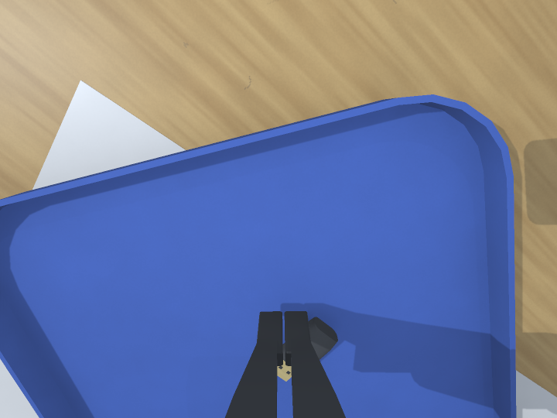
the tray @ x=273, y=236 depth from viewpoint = 14.2 centimeters
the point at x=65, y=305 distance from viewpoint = 15.7 centimeters
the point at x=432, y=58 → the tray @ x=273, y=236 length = 10.0 centimeters
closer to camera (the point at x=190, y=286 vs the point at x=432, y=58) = The point at x=432, y=58
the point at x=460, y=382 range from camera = 16.7 centimeters
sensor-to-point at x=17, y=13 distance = 11.9 centimeters
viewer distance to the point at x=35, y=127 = 13.3 centimeters
